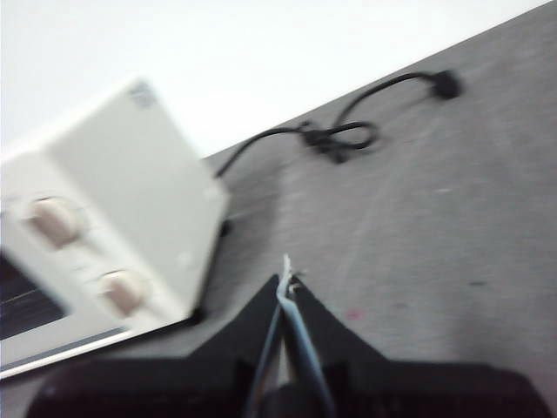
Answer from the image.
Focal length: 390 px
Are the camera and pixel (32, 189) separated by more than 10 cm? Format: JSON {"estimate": true}
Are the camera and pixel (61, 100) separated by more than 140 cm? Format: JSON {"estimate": false}
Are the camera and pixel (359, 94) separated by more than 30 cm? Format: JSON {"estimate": true}
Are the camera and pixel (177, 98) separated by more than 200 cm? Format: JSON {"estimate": false}
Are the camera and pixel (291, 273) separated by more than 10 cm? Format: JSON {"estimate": true}
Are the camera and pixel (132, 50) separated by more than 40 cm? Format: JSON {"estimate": true}
